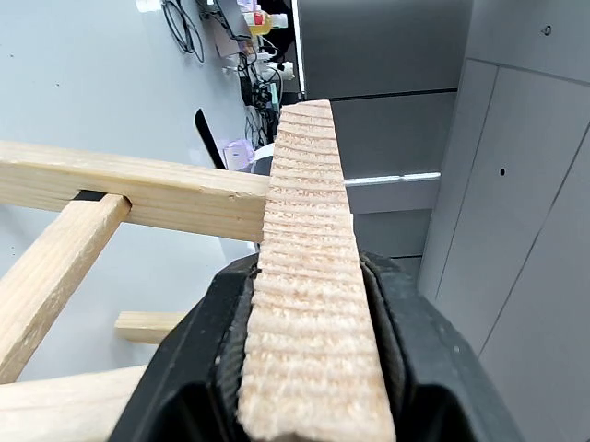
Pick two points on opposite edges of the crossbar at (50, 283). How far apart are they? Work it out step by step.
True size ≈ 2.5 cm
Endpoints: (17, 260), (70, 297)
Apparent size = √((70 − 17)² + (297 − 260)²) = 65 px
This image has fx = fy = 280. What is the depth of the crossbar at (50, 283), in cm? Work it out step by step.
Distance = focal length × true size ÷ apparent size = 280 × 2.5 ÷ 65 = 10.8 cm
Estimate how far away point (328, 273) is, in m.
0.074
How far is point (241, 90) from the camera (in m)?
1.002
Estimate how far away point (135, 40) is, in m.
0.380
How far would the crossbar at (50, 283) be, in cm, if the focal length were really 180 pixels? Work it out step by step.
Distance = focal length × true size ÷ apparent size = 180 × 2.5 ÷ 65 = 6.9 cm
